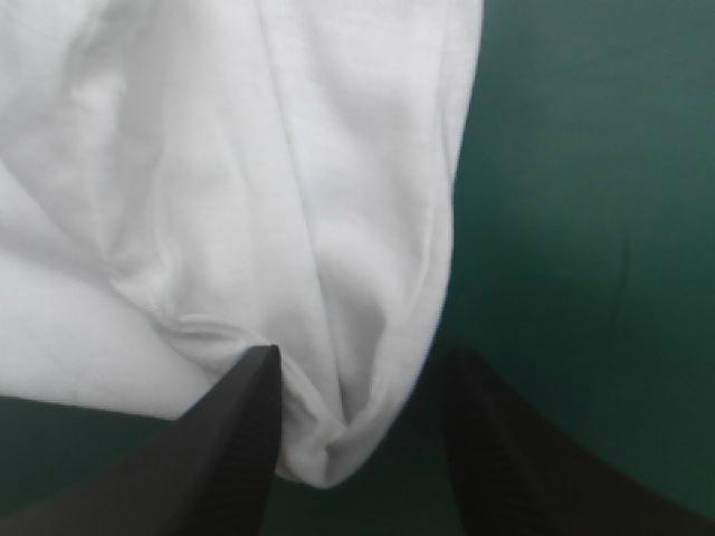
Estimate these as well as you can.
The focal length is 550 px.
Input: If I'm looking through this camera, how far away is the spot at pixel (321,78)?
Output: Roughly 11.3 cm from the viewpoint.
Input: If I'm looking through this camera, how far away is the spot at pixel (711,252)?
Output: Roughly 11.6 cm from the viewpoint.
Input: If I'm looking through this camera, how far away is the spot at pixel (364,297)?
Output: Roughly 11.7 cm from the viewpoint.
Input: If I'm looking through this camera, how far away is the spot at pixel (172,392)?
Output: Roughly 13.1 cm from the viewpoint.
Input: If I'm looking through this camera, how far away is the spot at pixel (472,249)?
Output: Roughly 12.2 cm from the viewpoint.
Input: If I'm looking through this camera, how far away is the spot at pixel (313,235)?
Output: Roughly 11.8 cm from the viewpoint.
